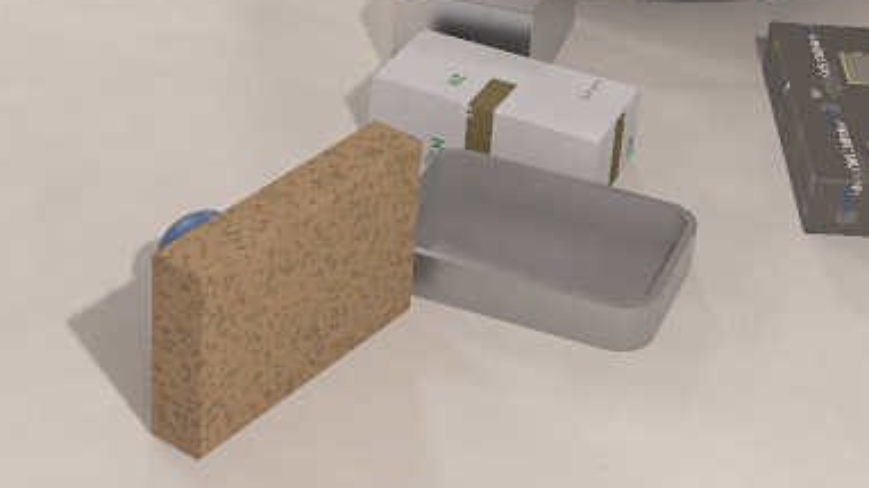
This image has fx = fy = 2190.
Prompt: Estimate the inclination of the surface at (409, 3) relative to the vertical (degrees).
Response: about 1°

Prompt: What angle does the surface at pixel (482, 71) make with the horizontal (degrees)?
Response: about 0°

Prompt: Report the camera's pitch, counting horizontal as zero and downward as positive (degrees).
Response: about 33°

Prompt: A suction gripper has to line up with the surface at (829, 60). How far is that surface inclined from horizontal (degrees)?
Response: about 0°

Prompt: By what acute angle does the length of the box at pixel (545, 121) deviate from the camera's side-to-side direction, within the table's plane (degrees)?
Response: about 25°

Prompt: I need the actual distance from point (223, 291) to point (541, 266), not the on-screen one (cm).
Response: about 15 centimetres

